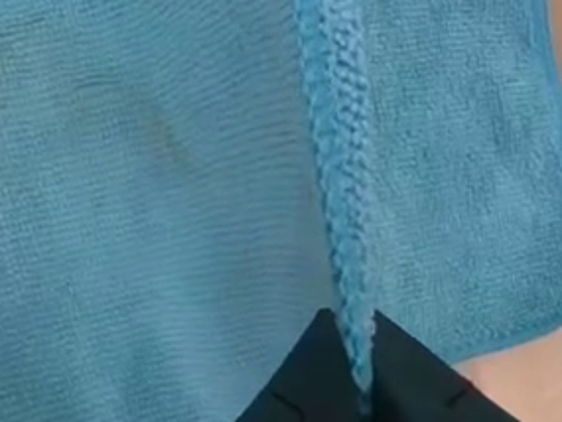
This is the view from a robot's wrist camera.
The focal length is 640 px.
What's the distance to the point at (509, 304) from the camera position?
19.0 centimetres
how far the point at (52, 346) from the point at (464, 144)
12.7 centimetres
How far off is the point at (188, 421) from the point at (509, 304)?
9.9 centimetres
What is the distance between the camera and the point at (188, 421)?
16.2 centimetres
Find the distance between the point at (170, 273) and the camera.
16.6 centimetres
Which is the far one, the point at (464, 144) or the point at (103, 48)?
The point at (464, 144)
